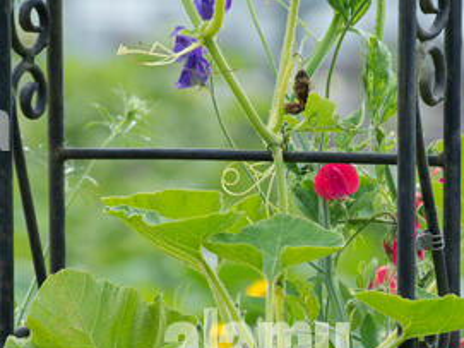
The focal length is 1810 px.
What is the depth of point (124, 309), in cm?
165.1
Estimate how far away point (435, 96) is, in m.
1.684
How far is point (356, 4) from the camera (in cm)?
170.1
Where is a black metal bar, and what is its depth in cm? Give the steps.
Position in the image: (238, 156)
Endpoints: (57, 153), (440, 160)
Apparent span = sqrt((440 - 57)^2 + (160 - 153)^2) = 383 px
Actual span ≈ 35.9 cm
Depth = focal length * actual span / apparent span = 1810 * 35.9 / 383 = 169.7 cm
